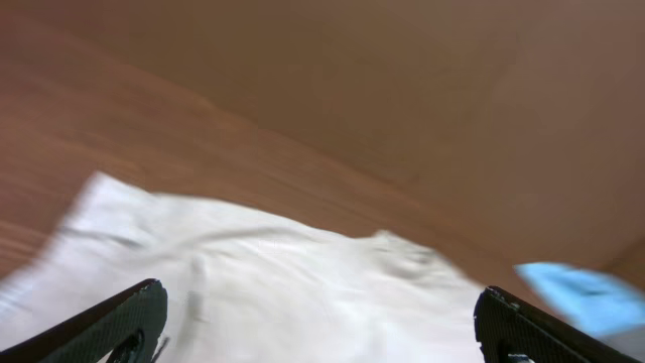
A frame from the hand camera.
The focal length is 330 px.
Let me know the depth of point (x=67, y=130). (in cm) Estimated at 34 centimeters.
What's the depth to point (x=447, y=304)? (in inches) Point (x=447, y=304) sits about 16 inches away.
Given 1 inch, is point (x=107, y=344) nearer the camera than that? no
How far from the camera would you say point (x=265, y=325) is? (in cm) About 25 centimeters from the camera.
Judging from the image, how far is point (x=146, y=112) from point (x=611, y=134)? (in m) I'd say 0.84 meters.
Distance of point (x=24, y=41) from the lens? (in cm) 42 centimeters or so.
